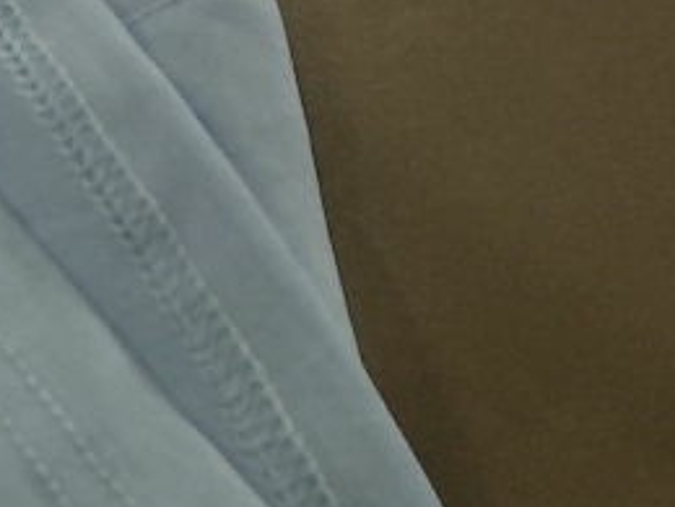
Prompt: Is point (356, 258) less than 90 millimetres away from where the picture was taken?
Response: No

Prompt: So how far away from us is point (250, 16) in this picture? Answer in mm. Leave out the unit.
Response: 181

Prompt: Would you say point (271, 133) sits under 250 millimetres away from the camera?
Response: Yes

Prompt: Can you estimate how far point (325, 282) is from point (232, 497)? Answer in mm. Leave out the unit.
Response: 32

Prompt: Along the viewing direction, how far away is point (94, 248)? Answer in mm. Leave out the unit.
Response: 172

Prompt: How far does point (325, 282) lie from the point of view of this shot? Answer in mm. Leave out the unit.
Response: 169

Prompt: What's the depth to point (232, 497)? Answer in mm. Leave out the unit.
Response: 161

